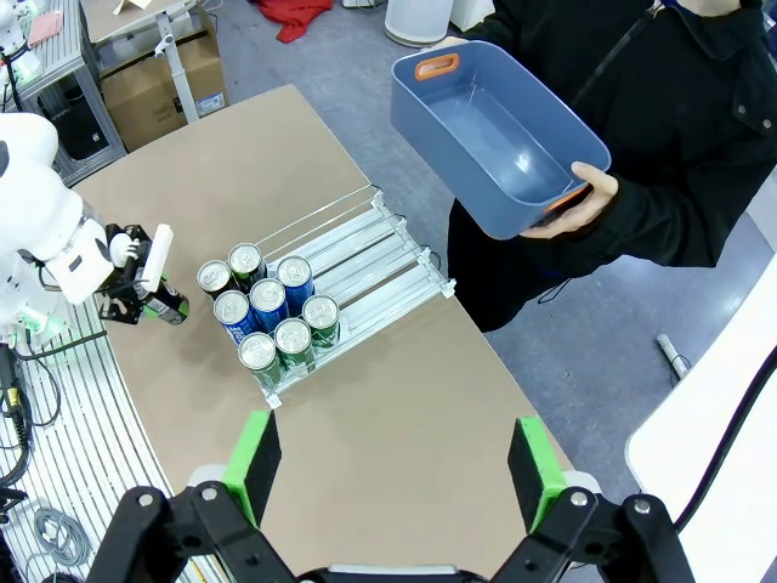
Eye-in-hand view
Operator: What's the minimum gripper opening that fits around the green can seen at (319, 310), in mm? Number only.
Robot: 47
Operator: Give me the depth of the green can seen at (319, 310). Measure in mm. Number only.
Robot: 608
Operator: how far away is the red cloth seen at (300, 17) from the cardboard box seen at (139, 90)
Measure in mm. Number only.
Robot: 1274
